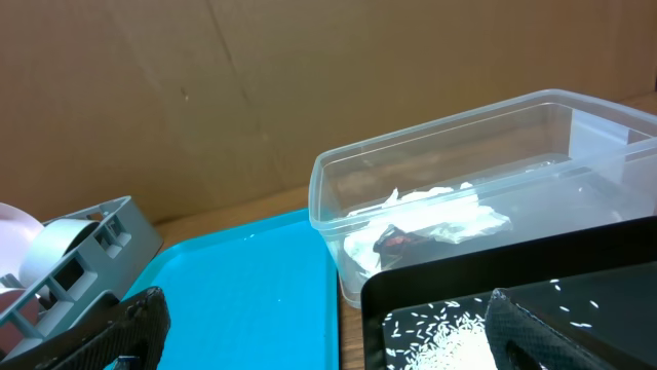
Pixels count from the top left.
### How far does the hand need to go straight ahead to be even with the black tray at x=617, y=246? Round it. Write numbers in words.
sixteen centimetres

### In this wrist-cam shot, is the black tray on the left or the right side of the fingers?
right

